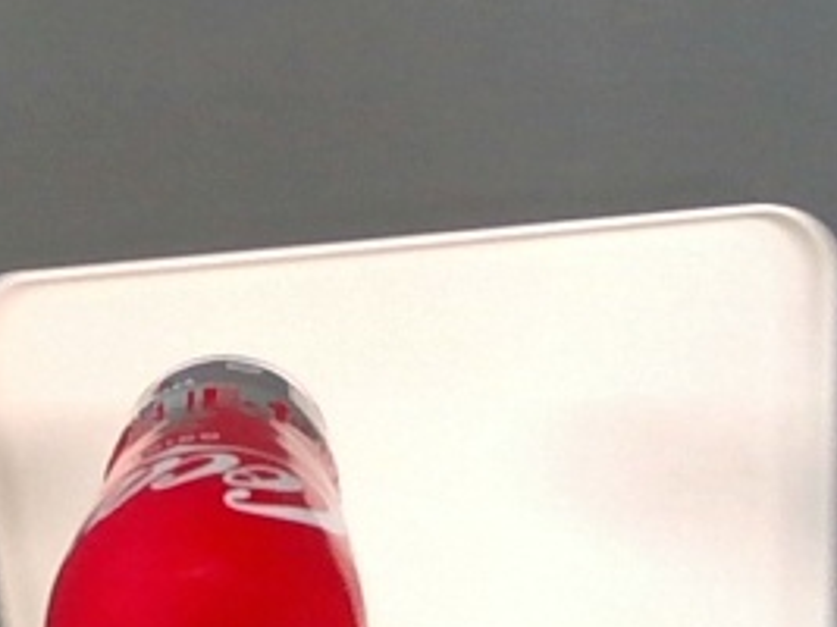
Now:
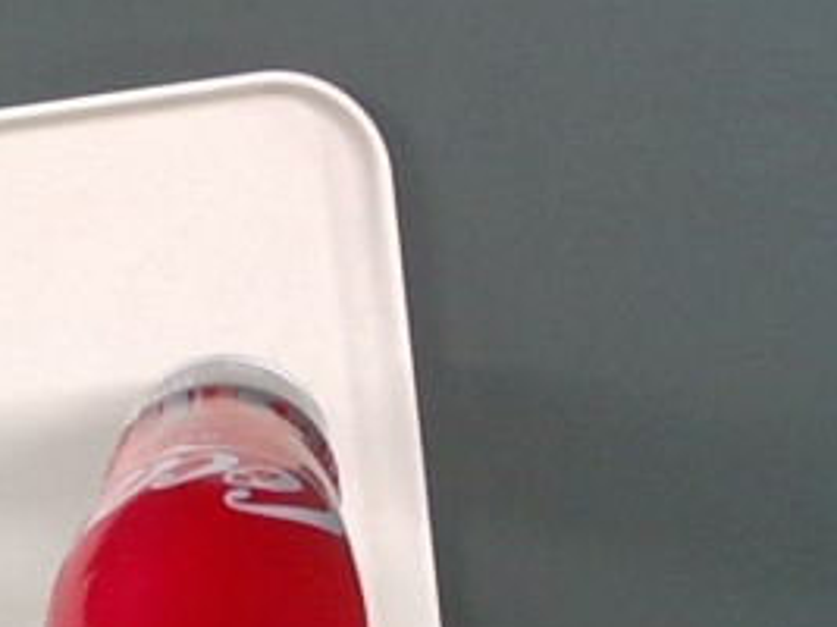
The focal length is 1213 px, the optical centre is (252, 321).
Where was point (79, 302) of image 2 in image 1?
[605, 359]
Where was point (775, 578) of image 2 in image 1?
out of view
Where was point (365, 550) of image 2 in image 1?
[786, 546]
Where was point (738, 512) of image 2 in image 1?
out of view
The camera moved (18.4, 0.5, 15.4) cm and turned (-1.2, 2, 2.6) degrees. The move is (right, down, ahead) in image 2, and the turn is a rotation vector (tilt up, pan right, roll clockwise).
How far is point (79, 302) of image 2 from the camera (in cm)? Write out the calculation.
In image 1: (605, 359)
Lens distortion: small
With the camera's turn undone = (605, 359) rotated by (1.2, -2, -2.6) degrees = (560, 318)
Shift in x = 560 - 79 = 481 px
Pixels from centre = 560 - 252 = 308 px
Depth = (focal length * move right - pixels from centre * move ahead) / shift = (1213 * 18.4 - 308 * 15.4) / 481 = (22319.2 - 4743.2) / 481 = 17576 / 481 = 36.5 cm
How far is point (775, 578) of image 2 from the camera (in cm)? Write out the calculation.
In image 1: out of view, so can't triangulate
Depth ~ 39.5 cm
